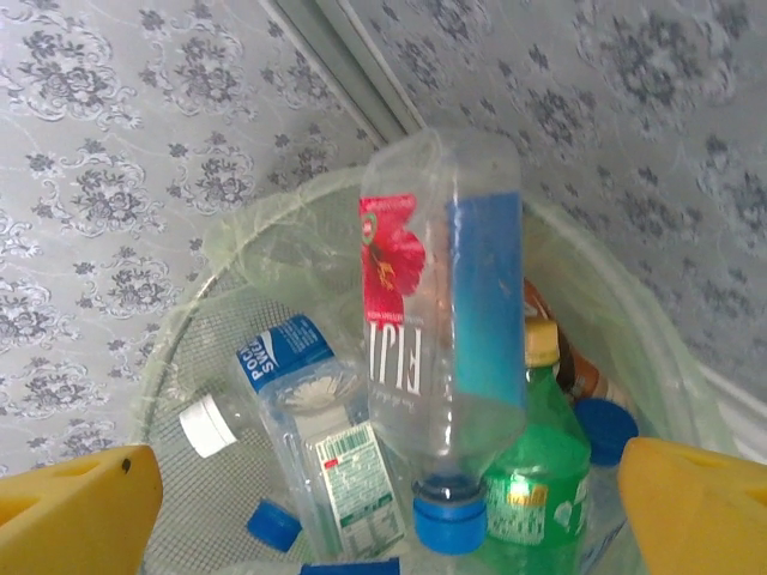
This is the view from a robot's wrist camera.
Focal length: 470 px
> Provide the 3D position vector of the barcode in the camera's frame, axes x right, y up, z forward, in cm.
-1.2, -6.5, 20.4
